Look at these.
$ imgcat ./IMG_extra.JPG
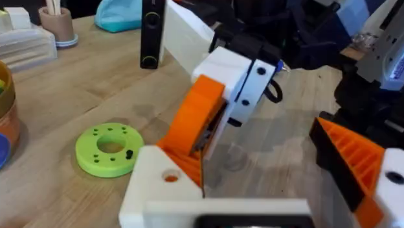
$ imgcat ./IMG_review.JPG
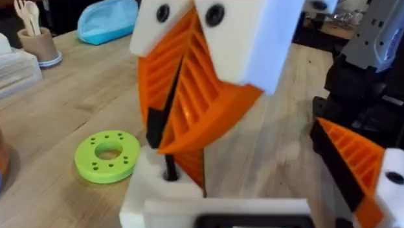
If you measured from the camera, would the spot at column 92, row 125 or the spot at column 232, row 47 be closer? spot at column 232, row 47
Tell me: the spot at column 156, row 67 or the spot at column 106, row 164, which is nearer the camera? spot at column 156, row 67
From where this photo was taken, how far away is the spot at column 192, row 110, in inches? 5.5
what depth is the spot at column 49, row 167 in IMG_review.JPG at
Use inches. 12.6
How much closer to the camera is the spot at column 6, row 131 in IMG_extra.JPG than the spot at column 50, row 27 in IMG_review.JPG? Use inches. 84.6
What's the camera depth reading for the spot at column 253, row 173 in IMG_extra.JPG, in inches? 14.6
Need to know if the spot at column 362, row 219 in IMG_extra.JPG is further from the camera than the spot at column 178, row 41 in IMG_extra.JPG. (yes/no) no
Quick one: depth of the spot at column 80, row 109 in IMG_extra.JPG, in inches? 15.3
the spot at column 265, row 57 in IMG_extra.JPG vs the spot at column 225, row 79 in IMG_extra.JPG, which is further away spot at column 265, row 57 in IMG_extra.JPG
